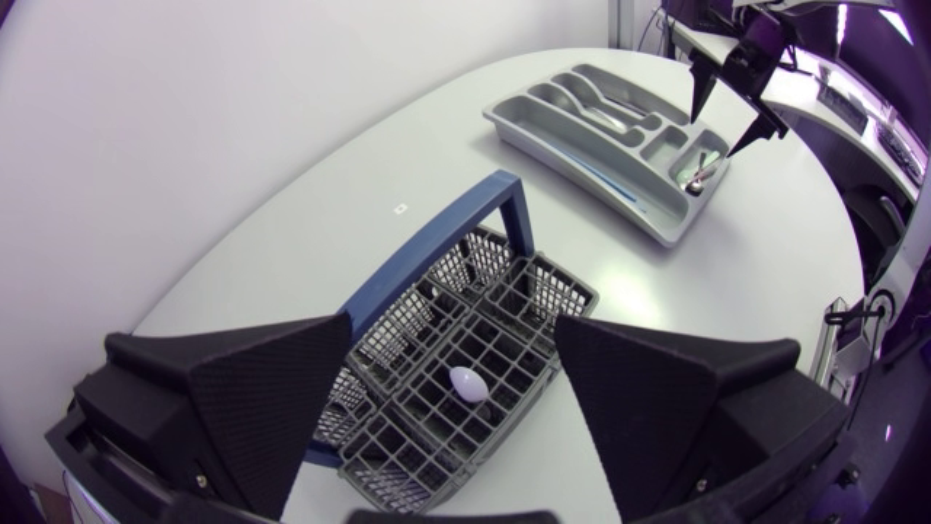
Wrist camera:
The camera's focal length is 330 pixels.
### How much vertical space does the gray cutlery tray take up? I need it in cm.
5.7 cm

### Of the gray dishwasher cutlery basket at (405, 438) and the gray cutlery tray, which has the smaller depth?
the gray dishwasher cutlery basket

